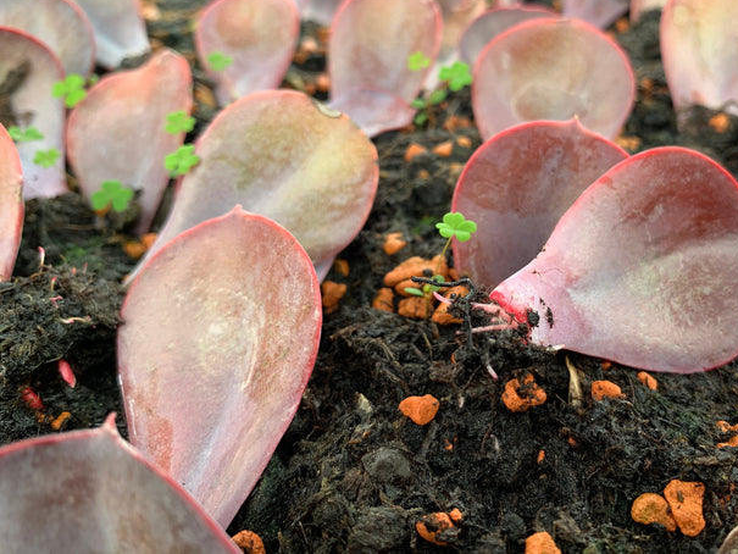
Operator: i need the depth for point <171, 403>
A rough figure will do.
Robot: around 198 millimeters
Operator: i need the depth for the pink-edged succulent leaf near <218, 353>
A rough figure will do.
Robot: around 200 millimeters
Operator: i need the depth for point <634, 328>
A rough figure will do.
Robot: around 203 millimeters
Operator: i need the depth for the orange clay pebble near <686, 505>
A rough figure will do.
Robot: around 185 millimeters
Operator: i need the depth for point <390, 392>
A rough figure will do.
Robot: around 203 millimeters
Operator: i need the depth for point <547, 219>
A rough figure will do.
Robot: around 214 millimeters
